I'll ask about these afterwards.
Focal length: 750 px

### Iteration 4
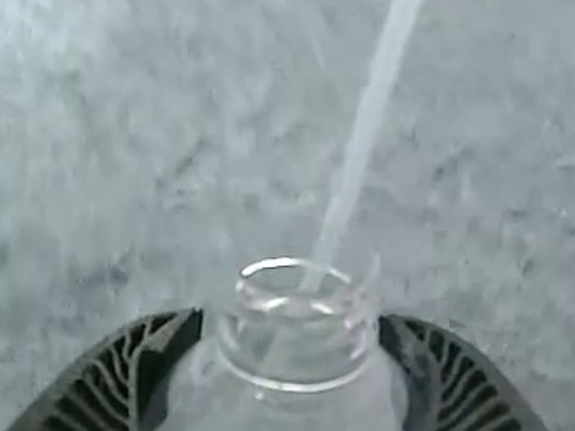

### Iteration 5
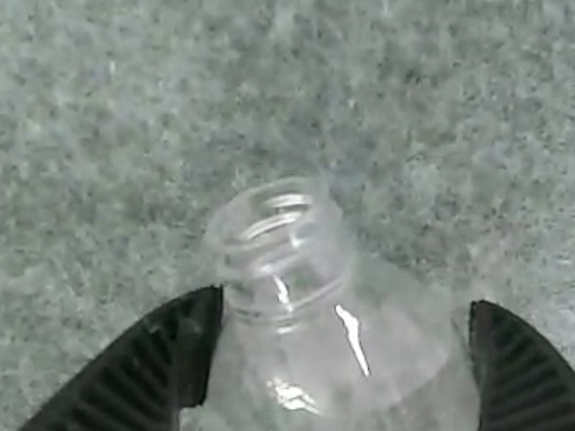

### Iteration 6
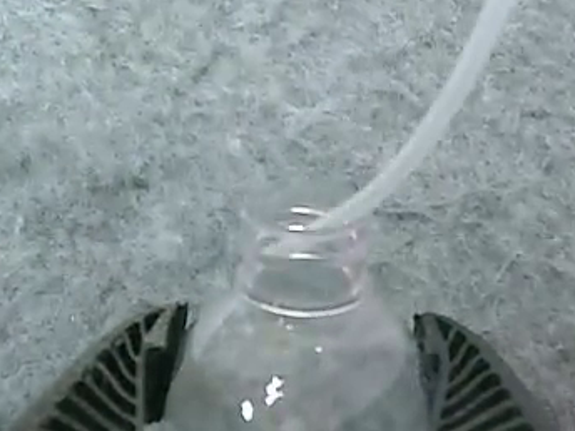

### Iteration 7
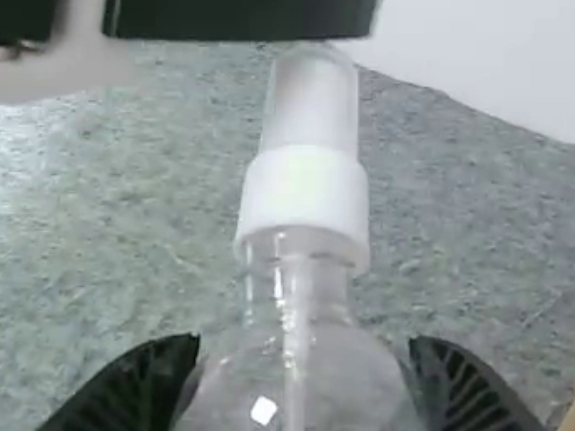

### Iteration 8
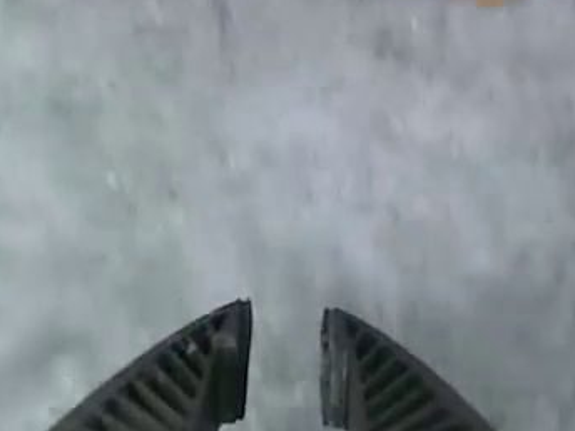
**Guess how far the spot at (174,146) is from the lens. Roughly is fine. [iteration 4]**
About 260 millimetres from the camera.

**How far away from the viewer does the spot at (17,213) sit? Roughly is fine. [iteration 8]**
It's about 159 millimetres away.

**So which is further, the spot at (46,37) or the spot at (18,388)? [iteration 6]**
The spot at (46,37), I'd say.

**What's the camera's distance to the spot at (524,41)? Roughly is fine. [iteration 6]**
It's 297 millimetres away.

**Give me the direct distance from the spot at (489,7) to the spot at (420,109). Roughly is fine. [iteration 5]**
I get 24 millimetres.

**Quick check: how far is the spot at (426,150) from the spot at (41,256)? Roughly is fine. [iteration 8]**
About 84 millimetres, straight-line.

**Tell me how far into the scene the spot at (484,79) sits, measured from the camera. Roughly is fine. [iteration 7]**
I'd say 497 millimetres.

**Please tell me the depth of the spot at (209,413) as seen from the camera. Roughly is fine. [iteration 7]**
The depth is 106 millimetres.

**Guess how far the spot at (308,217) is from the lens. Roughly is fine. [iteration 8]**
The spot at (308,217) sits about 158 millimetres away.

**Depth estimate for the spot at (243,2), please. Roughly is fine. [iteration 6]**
The camera is 276 millimetres from the spot at (243,2).

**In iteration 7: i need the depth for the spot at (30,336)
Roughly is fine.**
It's about 316 millimetres away.

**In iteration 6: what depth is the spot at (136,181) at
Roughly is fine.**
Roughly 230 millimetres.

